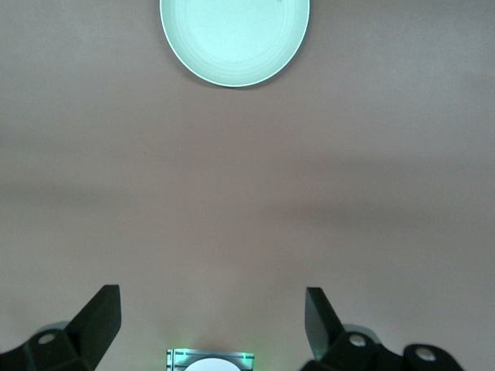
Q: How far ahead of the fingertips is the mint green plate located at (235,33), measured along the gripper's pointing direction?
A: Looks like 36.8 cm.
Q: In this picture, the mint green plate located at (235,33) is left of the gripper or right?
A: right
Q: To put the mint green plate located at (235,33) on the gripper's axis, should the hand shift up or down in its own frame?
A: Shift up.
